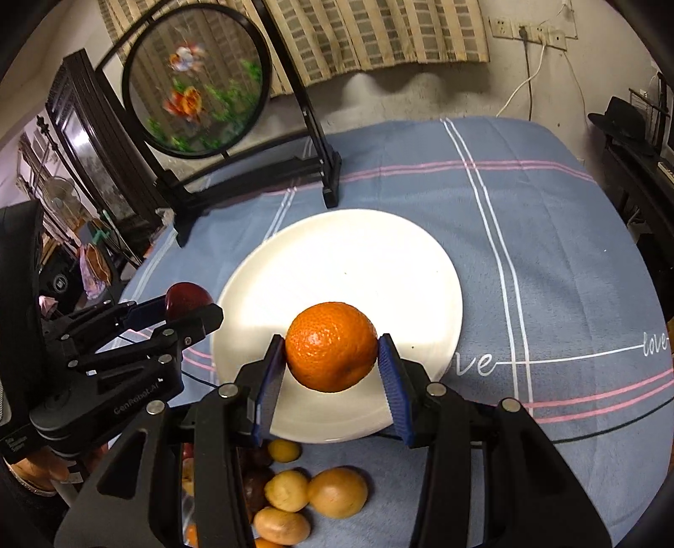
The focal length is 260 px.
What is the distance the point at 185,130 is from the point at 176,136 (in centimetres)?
2.3

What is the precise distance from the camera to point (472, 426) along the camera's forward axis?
5.9cm

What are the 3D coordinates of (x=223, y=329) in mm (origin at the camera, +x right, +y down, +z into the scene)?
(-123, 60, 265)

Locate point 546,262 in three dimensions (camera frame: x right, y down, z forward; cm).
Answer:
(22.1, -1.3, 20.1)

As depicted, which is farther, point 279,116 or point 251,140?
point 251,140

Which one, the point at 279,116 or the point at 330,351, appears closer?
the point at 330,351

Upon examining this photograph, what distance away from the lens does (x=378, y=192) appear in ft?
1.171

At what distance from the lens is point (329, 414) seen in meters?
0.196

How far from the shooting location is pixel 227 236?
0.422 meters

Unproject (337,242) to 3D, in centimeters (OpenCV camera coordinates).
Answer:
(0.5, -3.9, 31.1)

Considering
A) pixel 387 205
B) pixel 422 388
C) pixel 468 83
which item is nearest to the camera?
pixel 422 388

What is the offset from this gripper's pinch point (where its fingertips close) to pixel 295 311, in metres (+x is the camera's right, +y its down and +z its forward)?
(-0.043, 0.003, 0.148)

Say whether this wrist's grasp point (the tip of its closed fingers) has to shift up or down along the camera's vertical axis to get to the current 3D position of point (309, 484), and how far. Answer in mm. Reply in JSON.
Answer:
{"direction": "down", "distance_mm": 125}

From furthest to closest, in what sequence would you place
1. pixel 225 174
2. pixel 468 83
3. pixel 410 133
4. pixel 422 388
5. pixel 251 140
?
pixel 251 140 → pixel 468 83 → pixel 225 174 → pixel 410 133 → pixel 422 388

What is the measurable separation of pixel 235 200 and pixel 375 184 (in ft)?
0.992

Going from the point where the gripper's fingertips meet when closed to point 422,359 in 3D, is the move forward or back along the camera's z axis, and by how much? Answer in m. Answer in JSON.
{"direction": "forward", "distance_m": 0.068}

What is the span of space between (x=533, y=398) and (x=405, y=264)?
18.2 centimetres

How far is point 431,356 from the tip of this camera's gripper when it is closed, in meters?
0.103

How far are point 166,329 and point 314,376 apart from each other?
0.087m

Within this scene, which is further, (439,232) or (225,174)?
(225,174)

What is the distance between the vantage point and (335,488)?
0.140m

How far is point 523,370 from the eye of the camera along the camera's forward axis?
16.2cm

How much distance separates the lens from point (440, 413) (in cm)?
6.1

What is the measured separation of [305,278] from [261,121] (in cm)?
97.2

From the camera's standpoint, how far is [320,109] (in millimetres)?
896

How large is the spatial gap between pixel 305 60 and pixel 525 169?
757 millimetres

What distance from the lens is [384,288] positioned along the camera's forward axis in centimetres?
26.0
